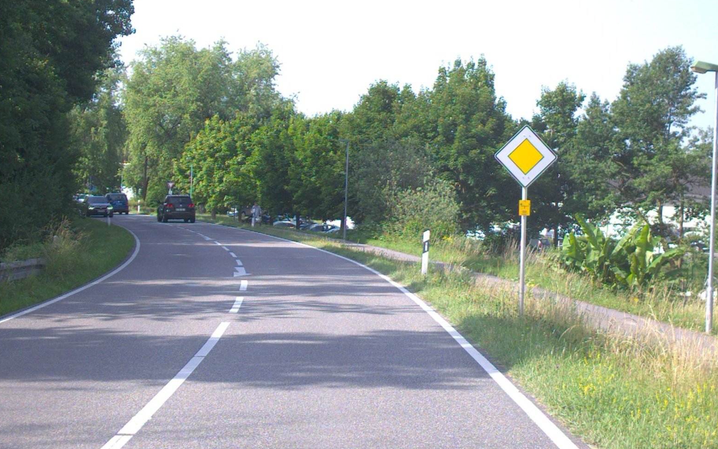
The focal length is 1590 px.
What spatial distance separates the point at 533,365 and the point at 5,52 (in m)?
31.3

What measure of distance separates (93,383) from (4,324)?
26.2 ft

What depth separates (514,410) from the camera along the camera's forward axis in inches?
512

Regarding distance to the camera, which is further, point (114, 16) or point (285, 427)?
point (114, 16)

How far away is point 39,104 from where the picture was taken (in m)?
47.2

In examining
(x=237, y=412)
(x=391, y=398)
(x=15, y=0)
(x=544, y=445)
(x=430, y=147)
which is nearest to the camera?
(x=544, y=445)

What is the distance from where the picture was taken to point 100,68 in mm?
70192

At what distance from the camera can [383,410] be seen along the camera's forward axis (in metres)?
12.8

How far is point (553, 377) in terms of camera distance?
45.9 ft

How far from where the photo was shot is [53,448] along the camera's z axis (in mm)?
10443

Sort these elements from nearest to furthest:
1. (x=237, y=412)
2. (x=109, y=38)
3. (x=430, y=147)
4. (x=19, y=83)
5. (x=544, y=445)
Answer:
1. (x=544, y=445)
2. (x=237, y=412)
3. (x=19, y=83)
4. (x=109, y=38)
5. (x=430, y=147)

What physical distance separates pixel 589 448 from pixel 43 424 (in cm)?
404

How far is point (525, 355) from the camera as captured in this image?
53.4ft

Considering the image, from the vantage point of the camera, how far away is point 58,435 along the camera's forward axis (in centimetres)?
1111

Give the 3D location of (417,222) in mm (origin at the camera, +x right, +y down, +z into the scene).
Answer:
(2623, -94, 70427)

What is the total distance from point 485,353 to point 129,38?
53479mm

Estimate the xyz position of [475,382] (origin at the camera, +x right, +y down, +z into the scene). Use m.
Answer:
(1.11, 1.48, 15.04)

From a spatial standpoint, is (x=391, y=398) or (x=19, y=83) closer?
(x=391, y=398)

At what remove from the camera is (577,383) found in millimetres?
14141

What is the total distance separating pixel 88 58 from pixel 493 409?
58.9m

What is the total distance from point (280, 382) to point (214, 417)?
256cm

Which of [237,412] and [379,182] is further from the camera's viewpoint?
[379,182]

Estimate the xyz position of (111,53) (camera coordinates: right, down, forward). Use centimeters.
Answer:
(-1090, -748, 6963)
